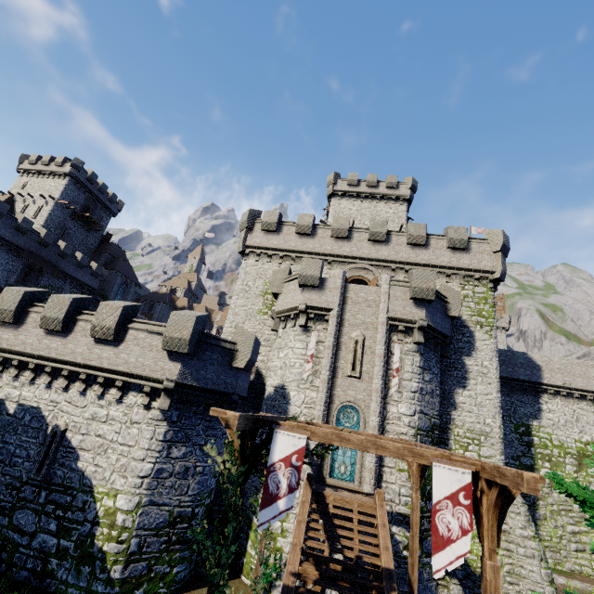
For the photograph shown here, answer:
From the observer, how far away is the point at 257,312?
23141 mm

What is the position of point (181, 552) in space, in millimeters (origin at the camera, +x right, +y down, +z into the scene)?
(-5125, 11340, 13172)

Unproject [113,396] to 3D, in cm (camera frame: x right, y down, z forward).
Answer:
(-867, 472, 1405)

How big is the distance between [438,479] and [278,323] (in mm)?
15188

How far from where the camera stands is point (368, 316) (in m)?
18.5

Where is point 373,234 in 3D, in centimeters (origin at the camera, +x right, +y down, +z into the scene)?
(612, -501, 2375)

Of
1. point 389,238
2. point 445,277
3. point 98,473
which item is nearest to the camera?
point 98,473

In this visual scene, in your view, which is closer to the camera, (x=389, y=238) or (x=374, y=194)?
(x=389, y=238)

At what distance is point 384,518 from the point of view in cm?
1138

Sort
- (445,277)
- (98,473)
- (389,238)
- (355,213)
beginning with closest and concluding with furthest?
(98,473) < (445,277) < (389,238) < (355,213)

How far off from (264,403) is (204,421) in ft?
16.2

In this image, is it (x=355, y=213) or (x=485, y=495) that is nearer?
(x=485, y=495)

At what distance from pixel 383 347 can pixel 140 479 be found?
13.5 meters

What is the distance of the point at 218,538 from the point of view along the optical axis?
6.74 meters

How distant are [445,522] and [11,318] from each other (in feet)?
67.6

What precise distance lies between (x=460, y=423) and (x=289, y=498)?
53.6 feet

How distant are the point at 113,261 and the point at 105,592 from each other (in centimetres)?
5209

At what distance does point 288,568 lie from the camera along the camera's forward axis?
9219 millimetres

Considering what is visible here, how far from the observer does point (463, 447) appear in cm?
1827

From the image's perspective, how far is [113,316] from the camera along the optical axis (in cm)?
1473

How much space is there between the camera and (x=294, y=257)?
2438 centimetres

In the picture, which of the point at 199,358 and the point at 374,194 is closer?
the point at 199,358

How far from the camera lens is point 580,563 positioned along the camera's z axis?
21000 mm
